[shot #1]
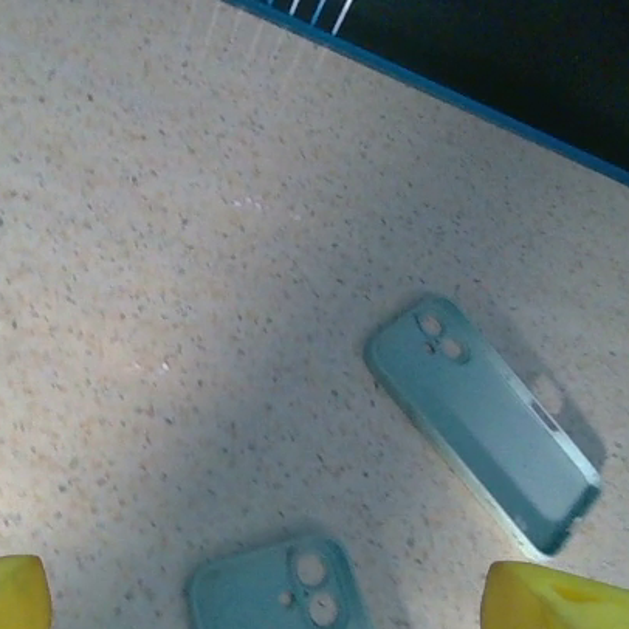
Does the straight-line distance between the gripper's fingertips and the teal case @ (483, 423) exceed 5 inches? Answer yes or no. yes
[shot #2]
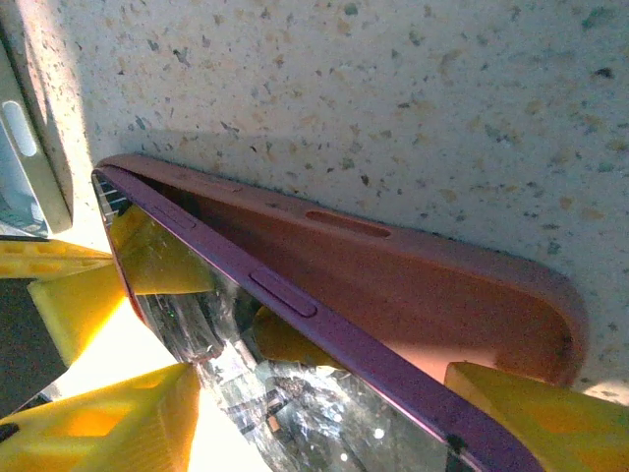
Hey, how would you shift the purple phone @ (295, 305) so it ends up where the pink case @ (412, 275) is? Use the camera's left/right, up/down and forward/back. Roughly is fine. right 1 inch, up 0 inches, forward 0 inches
